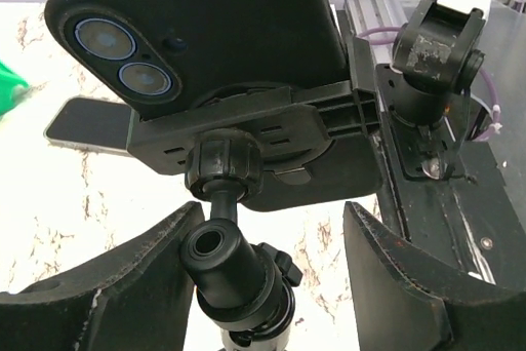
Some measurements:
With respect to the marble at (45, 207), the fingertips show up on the right side of the frame.
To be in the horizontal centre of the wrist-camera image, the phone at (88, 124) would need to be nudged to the right.
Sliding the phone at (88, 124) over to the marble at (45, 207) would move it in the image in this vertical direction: down.
